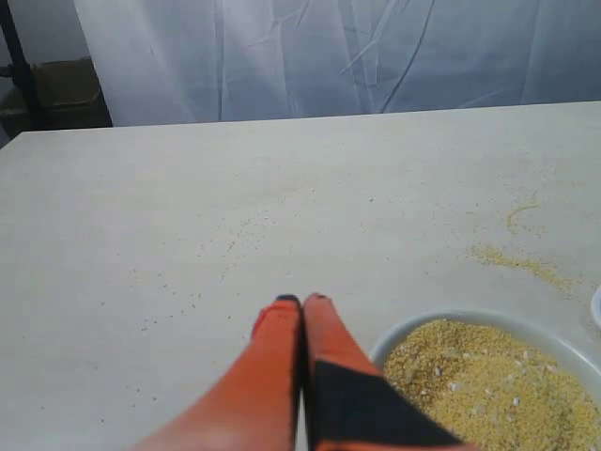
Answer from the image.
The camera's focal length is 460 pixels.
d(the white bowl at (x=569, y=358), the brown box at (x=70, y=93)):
846 millimetres
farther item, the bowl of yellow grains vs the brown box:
the brown box
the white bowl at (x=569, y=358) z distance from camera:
248 millimetres
